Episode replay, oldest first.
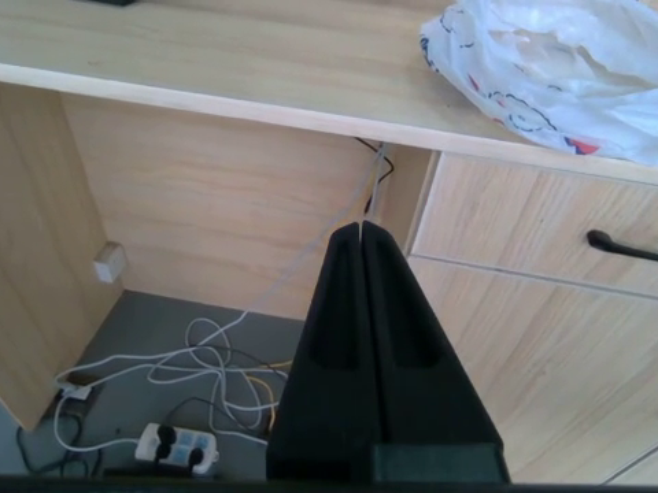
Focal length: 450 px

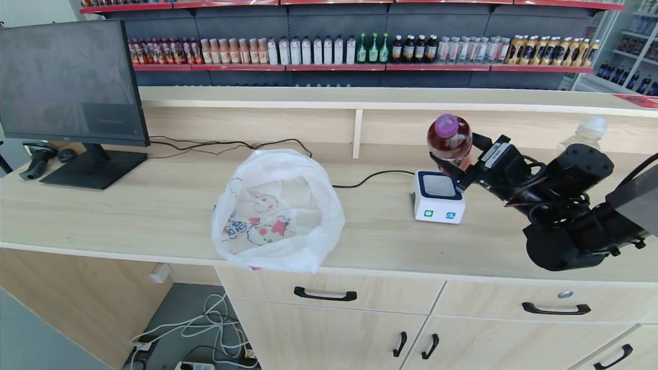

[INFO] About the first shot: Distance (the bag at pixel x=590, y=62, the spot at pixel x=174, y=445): 107.1cm.
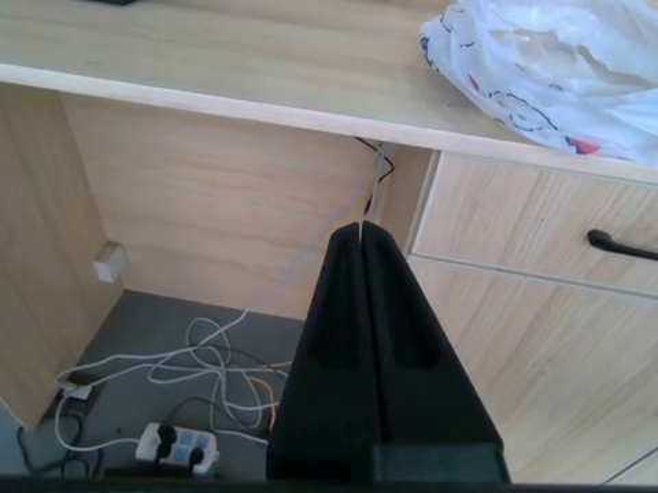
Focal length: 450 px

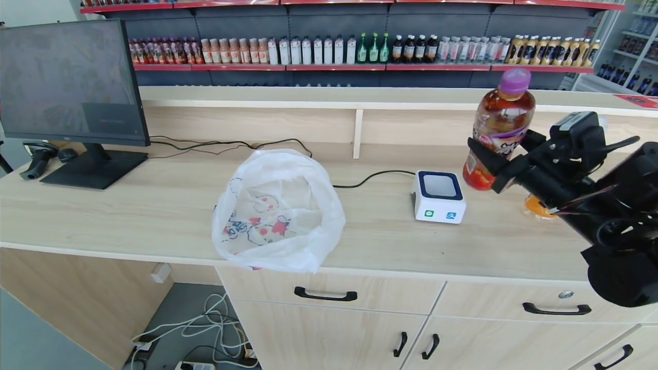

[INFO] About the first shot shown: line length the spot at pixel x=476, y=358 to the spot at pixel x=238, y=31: 48.8cm.
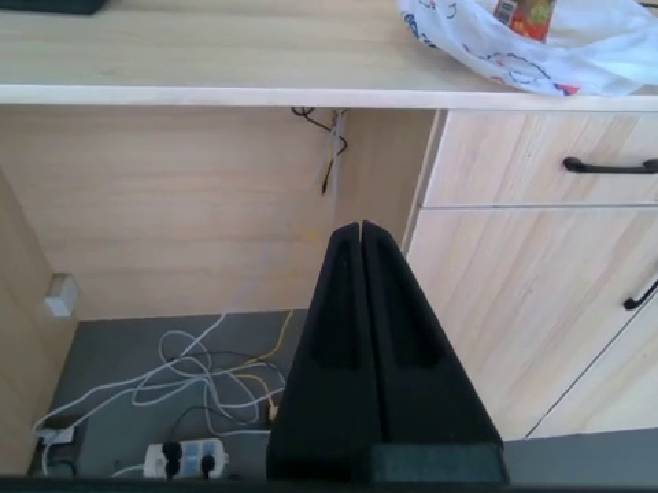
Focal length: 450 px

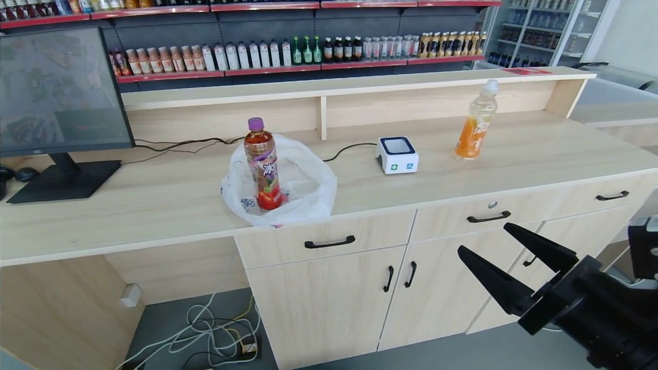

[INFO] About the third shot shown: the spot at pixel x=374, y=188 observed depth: 96.7cm.
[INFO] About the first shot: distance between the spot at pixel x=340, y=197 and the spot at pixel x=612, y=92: 62.0cm.
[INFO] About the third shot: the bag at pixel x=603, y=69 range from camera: 49.7cm.
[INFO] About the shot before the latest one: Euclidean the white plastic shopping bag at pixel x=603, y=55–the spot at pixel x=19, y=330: 115.0cm.
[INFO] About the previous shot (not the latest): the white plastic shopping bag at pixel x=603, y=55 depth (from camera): 40.7cm.
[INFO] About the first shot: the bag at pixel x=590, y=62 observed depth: 51.4cm.
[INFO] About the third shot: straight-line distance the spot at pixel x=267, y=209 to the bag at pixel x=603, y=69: 73.9cm.
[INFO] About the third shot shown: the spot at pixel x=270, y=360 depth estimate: 123.7cm.
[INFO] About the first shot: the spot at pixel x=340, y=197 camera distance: 102.4cm.
